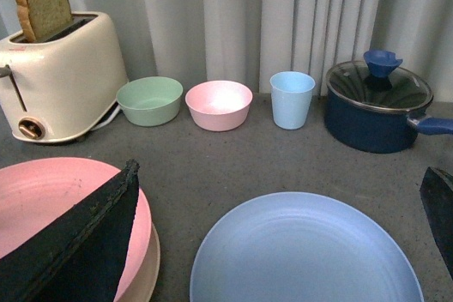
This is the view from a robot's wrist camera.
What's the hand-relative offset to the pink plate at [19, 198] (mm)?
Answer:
left: 282 mm, down: 233 mm and forward: 213 mm
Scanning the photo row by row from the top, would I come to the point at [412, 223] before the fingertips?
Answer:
no
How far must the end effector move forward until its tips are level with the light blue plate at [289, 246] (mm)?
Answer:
approx. 176 mm
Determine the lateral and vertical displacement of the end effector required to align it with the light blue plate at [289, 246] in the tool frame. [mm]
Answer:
right: 38 mm and down: 269 mm
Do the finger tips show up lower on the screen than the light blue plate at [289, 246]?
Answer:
no
